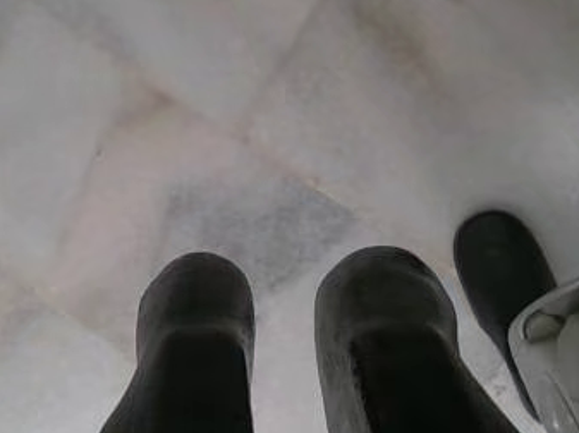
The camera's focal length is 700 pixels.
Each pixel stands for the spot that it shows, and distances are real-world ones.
distance from pixel [164, 248] to pixel [287, 129] is roughly 15.9cm
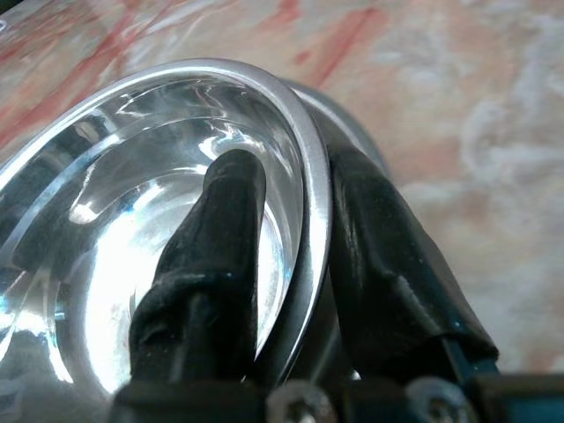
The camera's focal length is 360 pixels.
distance from pixel [66, 30] to pixel [515, 190] is roughly 58.6cm
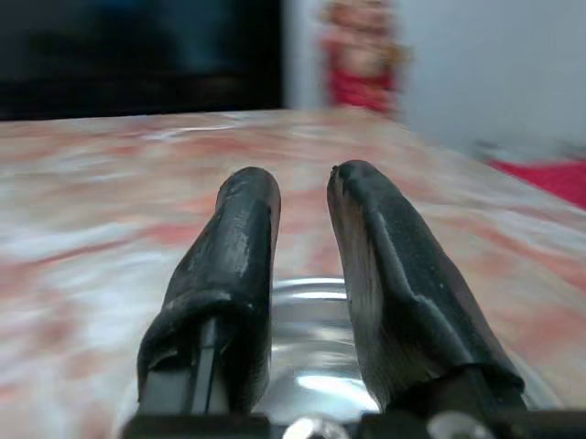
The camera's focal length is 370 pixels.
distance from pixel [532, 273] to pixel [170, 291] is roughly 33.8cm
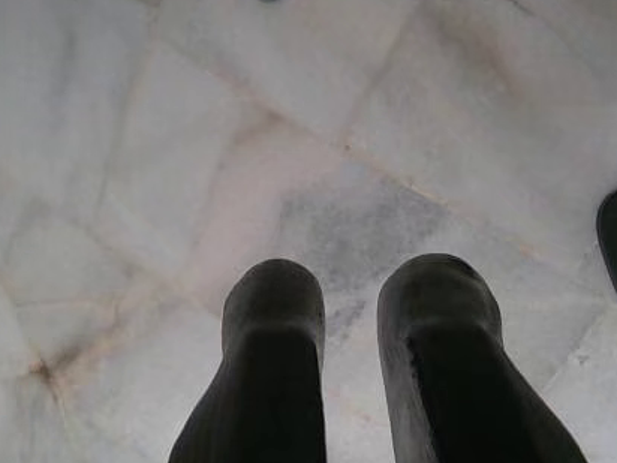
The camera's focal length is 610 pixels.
distance from pixel [87, 381] to pixel [69, 138] is roughly 30.7cm
